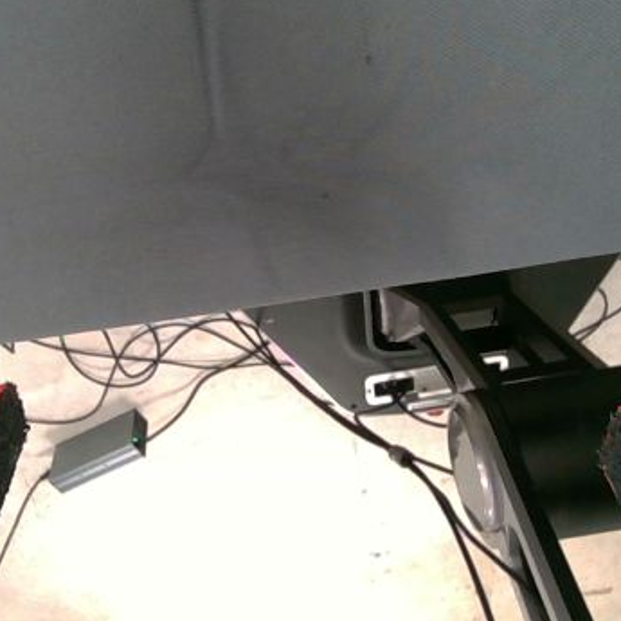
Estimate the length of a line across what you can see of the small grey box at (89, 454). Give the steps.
Real size ≈ 22.4 cm
Opposite edges: (49, 472), (146, 429)
Size in pixels = √((146 - 49)² + (472 - 429)²) = 106 px
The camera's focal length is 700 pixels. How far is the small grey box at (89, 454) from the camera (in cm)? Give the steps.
Distance = focal length × real size / size in pixels = 700 × 22.4 / 106 = 147.9 cm
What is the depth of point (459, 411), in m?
0.567
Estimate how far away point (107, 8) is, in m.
0.192
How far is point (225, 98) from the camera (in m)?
0.208
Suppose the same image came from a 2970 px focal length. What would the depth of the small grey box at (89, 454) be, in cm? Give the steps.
Distance = focal length × real size / size in pixels = 2970 × 22.4 / 106 = 627.6 cm
